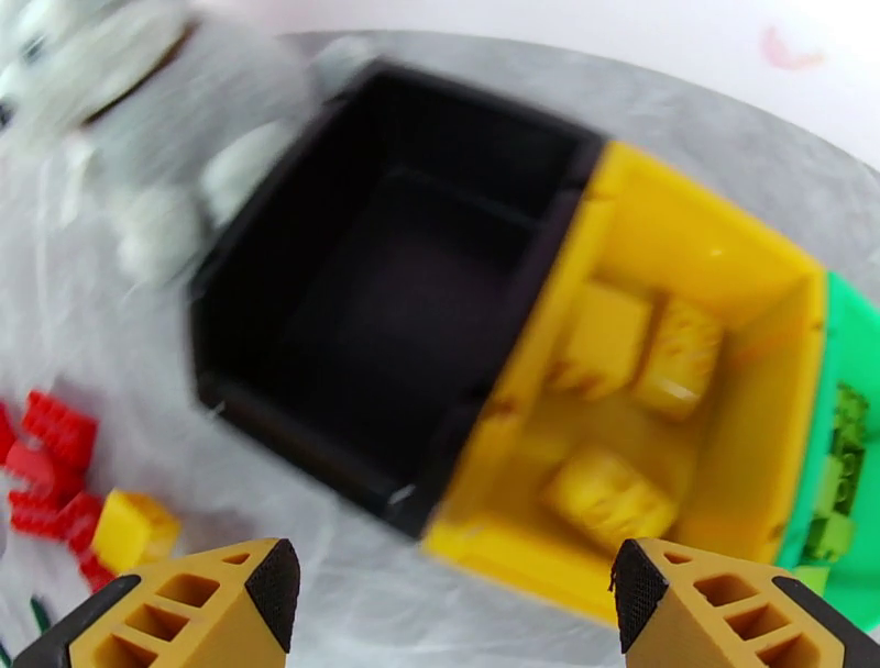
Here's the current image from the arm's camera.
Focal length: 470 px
Which edge of the photo, left or right, is the yellow container at (649, 235) nearer to? -> right
Would the yellow container at (649, 235) be on the left or right hand side of a person facing the camera head-on? -> left
